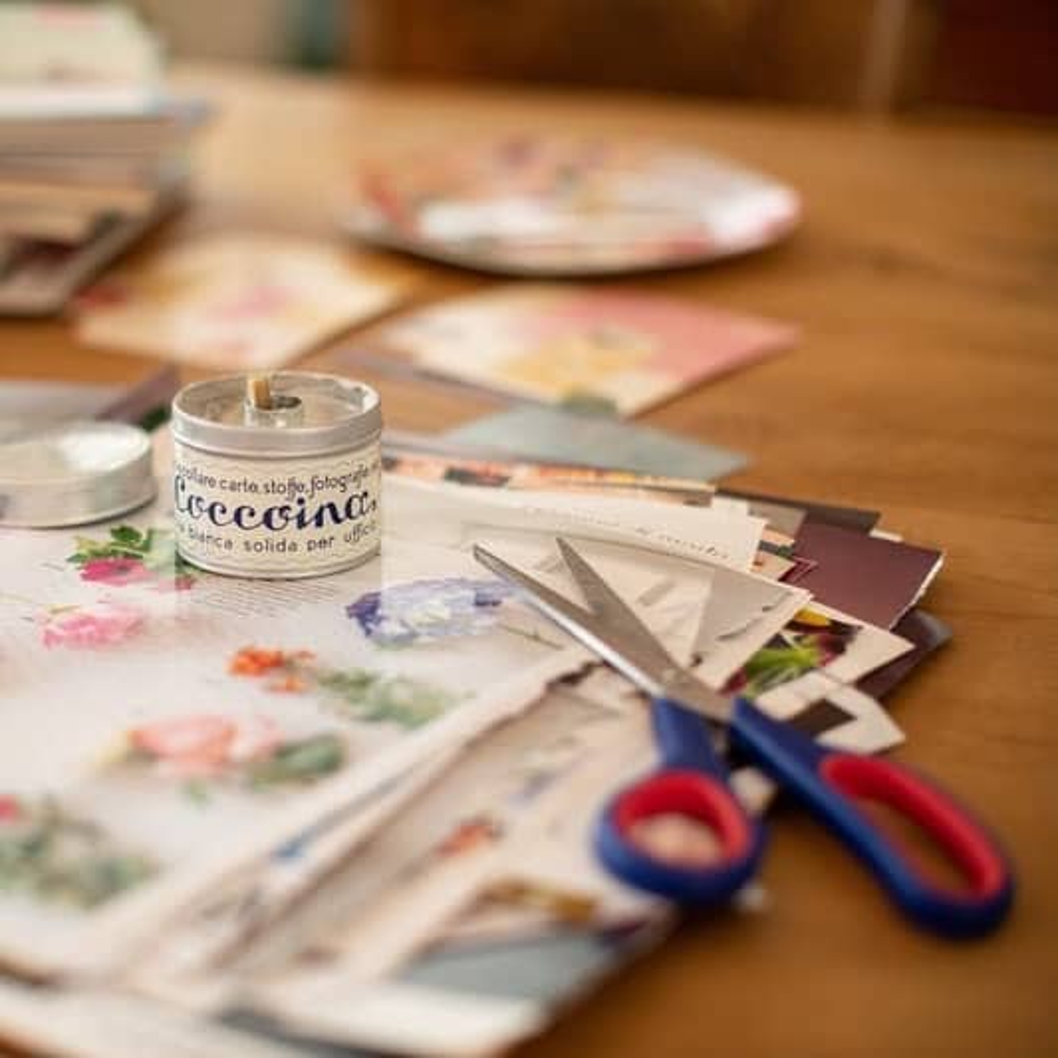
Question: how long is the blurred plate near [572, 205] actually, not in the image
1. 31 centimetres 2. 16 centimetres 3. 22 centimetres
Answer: 3

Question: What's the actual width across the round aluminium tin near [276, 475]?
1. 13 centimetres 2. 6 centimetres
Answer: 2

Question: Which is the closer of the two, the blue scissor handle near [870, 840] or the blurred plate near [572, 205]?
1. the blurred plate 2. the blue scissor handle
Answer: 2

